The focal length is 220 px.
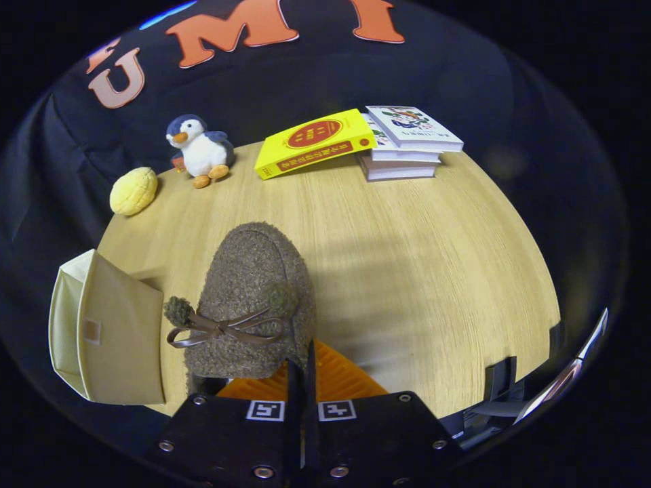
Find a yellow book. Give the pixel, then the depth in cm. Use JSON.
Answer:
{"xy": [313, 141], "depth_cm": 42.7}

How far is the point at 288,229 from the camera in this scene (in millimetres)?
385

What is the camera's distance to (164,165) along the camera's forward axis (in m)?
0.72

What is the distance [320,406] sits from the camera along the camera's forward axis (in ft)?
0.21

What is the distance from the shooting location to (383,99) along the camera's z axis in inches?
20.83

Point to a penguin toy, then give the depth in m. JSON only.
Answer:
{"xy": [201, 150], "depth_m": 0.439}

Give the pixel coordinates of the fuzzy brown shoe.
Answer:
(253,298)

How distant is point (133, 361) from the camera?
184mm

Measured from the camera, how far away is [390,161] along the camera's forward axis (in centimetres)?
42.3

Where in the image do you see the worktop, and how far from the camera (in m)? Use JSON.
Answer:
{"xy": [416, 257], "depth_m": 0.330}

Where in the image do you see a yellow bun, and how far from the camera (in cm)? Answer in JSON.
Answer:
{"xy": [133, 191], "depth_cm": 42.9}

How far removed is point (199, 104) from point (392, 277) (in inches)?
30.68

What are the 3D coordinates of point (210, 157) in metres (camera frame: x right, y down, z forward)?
(-0.274, -0.249, 0.456)

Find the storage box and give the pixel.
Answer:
(108,332)

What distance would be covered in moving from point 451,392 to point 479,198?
425mm

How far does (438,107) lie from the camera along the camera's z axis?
52.7 centimetres

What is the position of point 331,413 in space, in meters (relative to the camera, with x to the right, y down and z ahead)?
(0.005, 0.070, 0.058)

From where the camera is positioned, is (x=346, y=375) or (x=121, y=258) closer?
(x=346, y=375)

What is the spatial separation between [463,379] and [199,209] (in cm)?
62.1

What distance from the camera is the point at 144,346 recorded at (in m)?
0.22

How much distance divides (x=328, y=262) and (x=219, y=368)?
25.8 centimetres

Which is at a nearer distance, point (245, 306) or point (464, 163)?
point (245, 306)

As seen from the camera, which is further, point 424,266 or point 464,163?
point 464,163
